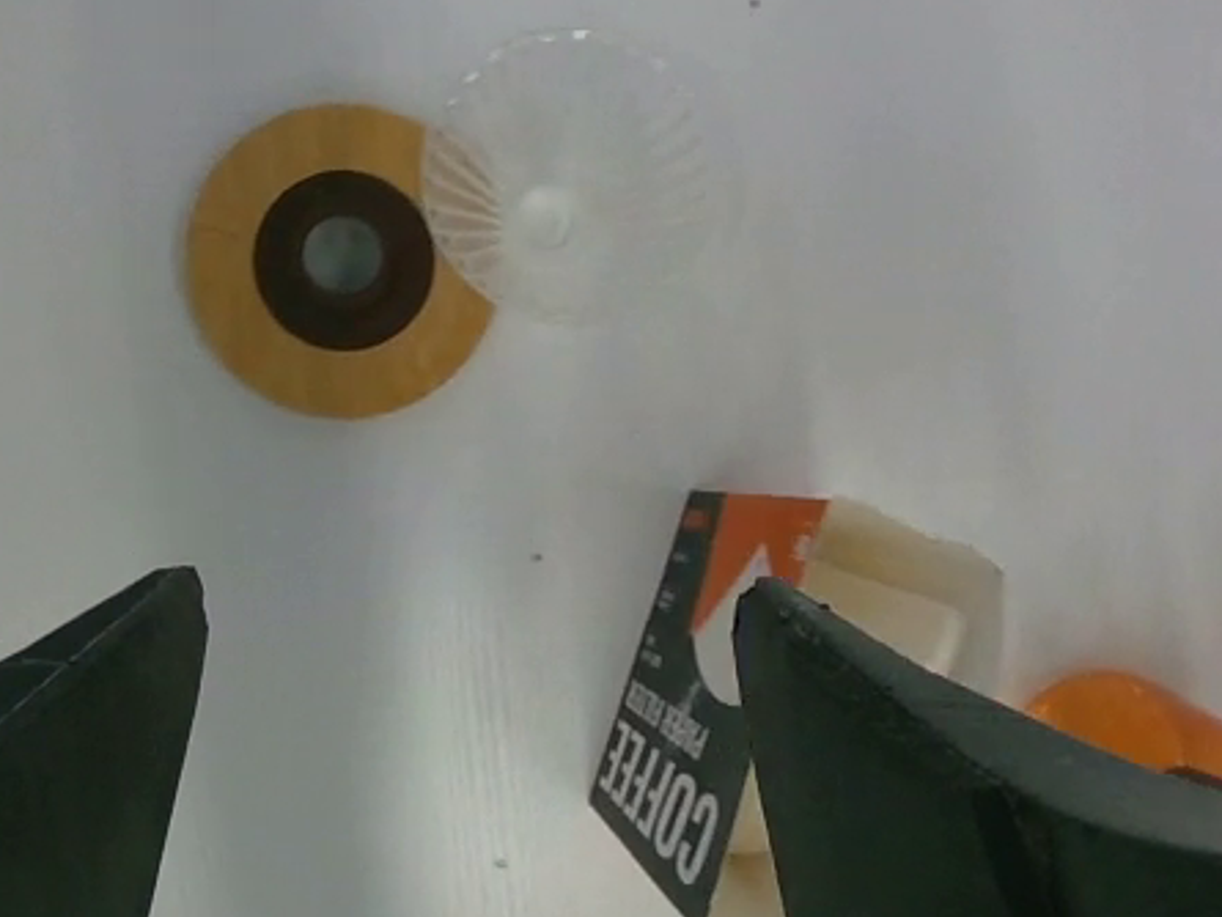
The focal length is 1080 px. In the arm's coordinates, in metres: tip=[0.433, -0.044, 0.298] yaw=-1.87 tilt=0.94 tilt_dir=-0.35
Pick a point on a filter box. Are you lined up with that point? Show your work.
Filter box: at (690, 742)
Spot straight below the gripper: (420, 561)
Gap right in the image ≈ 0.087 m
Gap up in the image ≈ -0.057 m
Image right, in the arm's axes = (cos(yaw), sin(yaw)) = (cos(-1.87), sin(-1.87)) = (-0.295, -0.956)
Image up, in the arm's axes = (-sin(yaw), cos(yaw)) = (0.956, -0.295)
Move = gap right × image right + gap up × image up = 0.087 × (-0.295, -0.956) + (-0.057) × (0.956, -0.295) = (-0.080, -0.066) m
Target = tip + move = (0.433, -0.044) + (-0.080, -0.066) = (0.353, -0.110) m
Distance to move = √((-0.080)² + (-0.066)²) = 0.104 m
Lined up (within 0.02 m)? 0.104 ≥ 0.02, so no
